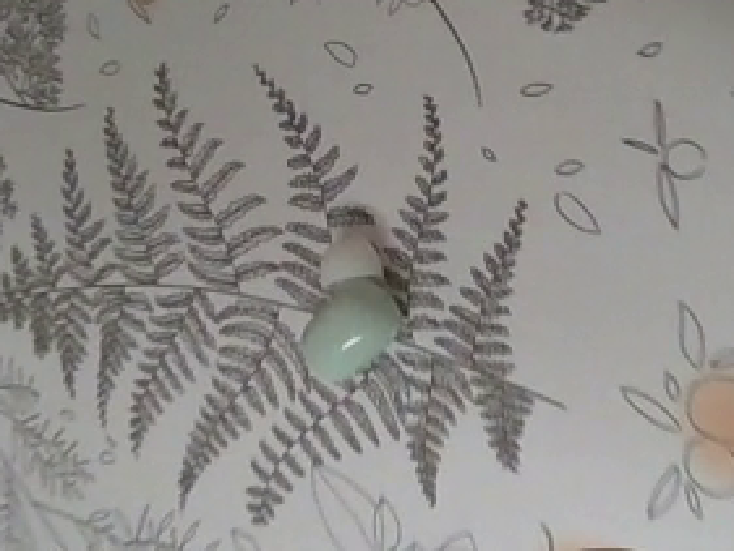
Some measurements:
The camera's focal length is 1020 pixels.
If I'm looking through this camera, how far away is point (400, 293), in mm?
203 millimeters
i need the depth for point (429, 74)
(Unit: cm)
19.6 centimeters
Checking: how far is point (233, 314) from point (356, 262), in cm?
4.1 centimeters
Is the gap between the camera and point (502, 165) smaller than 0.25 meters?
yes
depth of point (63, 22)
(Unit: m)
0.253 meters
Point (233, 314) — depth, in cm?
22.8 centimeters
